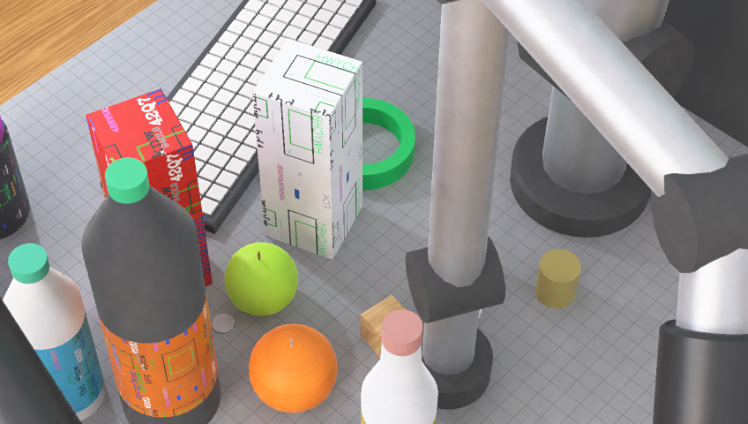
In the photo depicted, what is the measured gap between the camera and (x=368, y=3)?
1.56m

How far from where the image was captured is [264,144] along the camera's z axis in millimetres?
1267

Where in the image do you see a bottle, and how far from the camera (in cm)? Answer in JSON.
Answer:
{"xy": [152, 301], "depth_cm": 107.5}

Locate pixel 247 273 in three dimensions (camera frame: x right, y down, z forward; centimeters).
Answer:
(-11.4, 5.5, 127.8)

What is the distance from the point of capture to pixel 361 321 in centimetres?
128.8

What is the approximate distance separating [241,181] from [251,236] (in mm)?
60

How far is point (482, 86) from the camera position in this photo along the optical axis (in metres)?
0.96

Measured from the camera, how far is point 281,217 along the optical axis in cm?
134.3

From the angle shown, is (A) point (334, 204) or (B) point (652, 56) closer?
(B) point (652, 56)

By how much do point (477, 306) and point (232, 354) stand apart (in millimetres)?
261

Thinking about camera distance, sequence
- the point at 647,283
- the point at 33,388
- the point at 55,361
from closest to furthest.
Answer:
the point at 33,388 < the point at 55,361 < the point at 647,283

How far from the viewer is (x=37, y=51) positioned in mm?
2732

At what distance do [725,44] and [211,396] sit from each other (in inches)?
23.79

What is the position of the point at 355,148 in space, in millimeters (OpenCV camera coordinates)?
(-18, -58, 1309)

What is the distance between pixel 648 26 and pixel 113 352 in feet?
1.72

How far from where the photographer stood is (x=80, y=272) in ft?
4.43

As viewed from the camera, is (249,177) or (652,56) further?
(249,177)

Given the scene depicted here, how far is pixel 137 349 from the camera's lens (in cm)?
112.6
